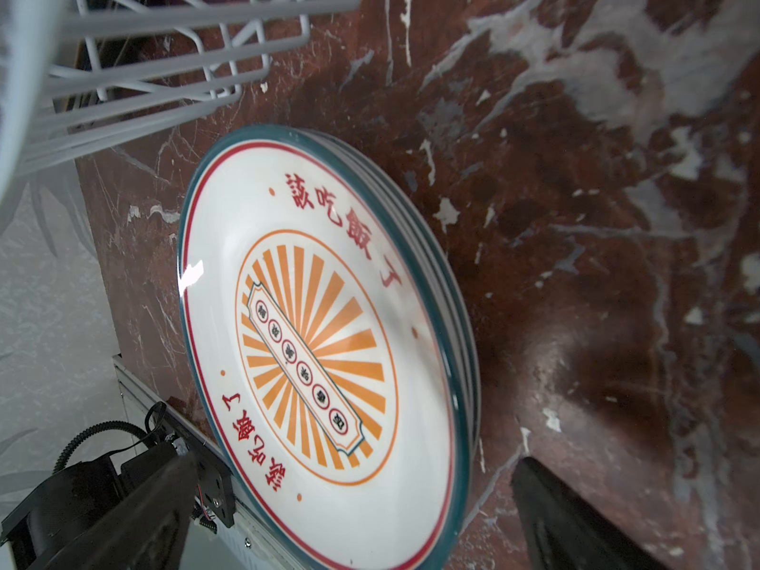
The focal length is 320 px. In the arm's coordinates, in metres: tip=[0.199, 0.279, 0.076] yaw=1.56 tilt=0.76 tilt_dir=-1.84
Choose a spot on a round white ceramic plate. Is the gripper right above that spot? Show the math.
Round white ceramic plate: pixel (325, 361)
Where the gripper would land: (418, 403)
Offset right in the image ~ -0.057 m
Offset up in the image ~ -0.006 m, ignoring height (the point only appears above the landing spot because of the viewpoint)
Image right, in the arm's axes = (cos(yaw), sin(yaw)) = (cos(1.56), sin(1.56)) = (0.011, 1.000)
Image up, in the arm's axes = (-sin(yaw), cos(yaw)) = (-1.000, 0.011)
Move = offset right * image right + offset up * image up = -0.057 * (0.011, 1.000) + (-0.006) * (-1.000, 0.011) = (0.005, -0.057) m
Target = tip + move = (0.199, 0.279) + (0.005, -0.057) = (0.204, 0.222) m
Length of the move = sqrt(0.005**2 + (-0.057)**2) = 0.057 m
Lined up (within 0.02 m)? 0.057 >= 0.02, so no
